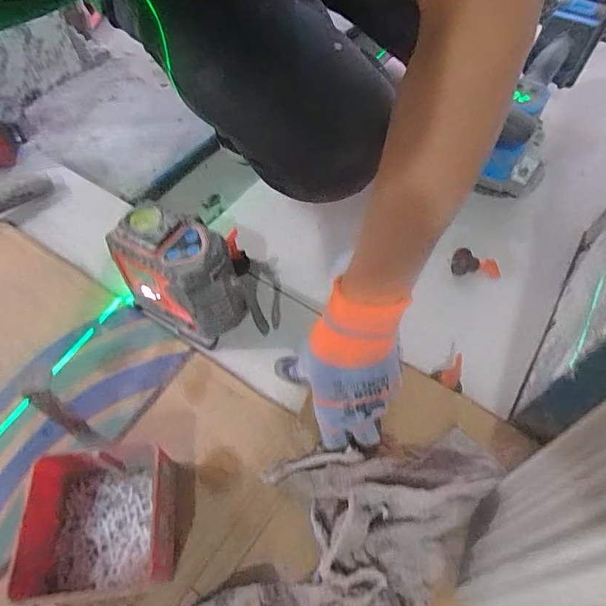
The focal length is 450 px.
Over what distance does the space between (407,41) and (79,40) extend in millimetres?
575

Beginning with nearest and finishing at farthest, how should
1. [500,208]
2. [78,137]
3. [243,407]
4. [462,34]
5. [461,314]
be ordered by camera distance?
[462,34] → [243,407] → [461,314] → [500,208] → [78,137]

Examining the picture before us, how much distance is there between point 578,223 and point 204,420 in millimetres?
515

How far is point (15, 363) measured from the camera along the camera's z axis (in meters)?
0.44

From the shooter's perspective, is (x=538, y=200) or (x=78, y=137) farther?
(x=78, y=137)

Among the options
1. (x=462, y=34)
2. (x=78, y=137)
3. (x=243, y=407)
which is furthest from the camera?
(x=78, y=137)

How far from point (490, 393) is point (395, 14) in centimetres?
42.6

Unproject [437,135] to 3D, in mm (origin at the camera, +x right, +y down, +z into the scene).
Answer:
(83, -103, 275)

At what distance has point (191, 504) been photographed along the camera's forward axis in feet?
1.25

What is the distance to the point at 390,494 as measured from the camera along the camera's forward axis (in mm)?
334

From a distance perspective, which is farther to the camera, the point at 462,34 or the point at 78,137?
the point at 78,137

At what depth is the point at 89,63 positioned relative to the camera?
77.6cm

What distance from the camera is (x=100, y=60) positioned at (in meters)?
0.79

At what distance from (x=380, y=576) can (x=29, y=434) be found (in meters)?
0.32

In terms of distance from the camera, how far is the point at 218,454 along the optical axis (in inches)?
15.80

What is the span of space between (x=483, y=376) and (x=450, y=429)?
78 millimetres

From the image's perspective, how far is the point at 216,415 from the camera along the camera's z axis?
0.42m

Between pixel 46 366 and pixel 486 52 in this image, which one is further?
pixel 46 366

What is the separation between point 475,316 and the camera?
1.626ft

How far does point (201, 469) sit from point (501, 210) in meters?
0.48

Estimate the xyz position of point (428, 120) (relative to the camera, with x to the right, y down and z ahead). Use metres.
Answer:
(0.077, -0.112, 0.273)

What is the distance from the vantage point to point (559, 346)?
1.362 ft

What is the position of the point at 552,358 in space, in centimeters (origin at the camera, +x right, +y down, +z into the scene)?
(22.9, 5.1, 42.1)
